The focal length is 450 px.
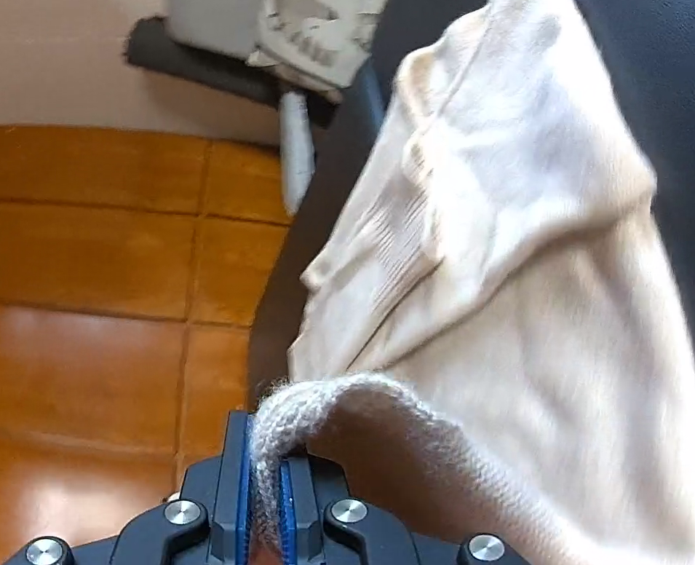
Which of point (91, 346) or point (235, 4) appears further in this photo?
point (91, 346)

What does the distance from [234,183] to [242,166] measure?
0.313ft

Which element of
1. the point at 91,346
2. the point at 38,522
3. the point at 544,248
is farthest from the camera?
the point at 91,346

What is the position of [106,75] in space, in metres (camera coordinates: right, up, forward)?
(-0.785, 0.734, 1.255)

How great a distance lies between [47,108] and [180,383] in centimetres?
115.8

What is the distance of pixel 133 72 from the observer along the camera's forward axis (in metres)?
1.271

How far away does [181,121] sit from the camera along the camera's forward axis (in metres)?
1.507

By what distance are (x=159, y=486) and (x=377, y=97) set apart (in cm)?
102.2

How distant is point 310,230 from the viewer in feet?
2.075

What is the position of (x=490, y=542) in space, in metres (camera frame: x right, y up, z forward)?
(0.029, -0.046, 0.069)

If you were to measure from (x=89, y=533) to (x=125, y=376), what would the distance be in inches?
17.45

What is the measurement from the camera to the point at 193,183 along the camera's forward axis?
1.470 m

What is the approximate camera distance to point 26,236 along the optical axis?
3.761 feet

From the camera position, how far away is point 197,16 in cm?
93.6

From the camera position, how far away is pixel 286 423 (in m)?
0.097

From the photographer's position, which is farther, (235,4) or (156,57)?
(156,57)

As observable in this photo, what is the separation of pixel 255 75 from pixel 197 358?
2.664ft

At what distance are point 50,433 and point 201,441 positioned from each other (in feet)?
1.352

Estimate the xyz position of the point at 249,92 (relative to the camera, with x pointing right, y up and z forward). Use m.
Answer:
(-0.261, 0.551, 1.184)

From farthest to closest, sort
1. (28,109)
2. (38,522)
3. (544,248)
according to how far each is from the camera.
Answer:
(28,109) > (38,522) > (544,248)

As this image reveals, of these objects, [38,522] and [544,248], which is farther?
[38,522]

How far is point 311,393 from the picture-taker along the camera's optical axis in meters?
0.101

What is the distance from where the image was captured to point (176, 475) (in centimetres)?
100.6
